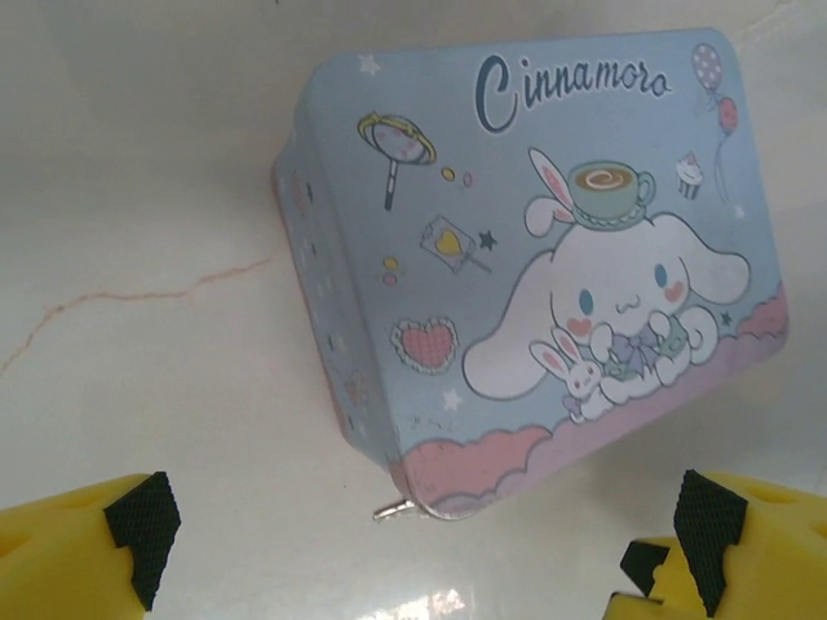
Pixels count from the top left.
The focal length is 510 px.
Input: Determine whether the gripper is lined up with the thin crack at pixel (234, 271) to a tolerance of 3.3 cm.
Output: No.
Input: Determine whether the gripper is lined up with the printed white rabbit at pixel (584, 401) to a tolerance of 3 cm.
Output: No.
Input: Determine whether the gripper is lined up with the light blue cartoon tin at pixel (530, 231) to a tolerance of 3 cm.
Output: No.
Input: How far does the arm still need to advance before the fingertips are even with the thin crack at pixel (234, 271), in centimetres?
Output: Roughly 10.7 cm.
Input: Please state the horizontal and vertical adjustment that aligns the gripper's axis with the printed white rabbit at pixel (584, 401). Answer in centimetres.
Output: Right: 5.1 cm, then down: 2.3 cm.
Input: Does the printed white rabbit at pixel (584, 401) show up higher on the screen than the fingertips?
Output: Yes.
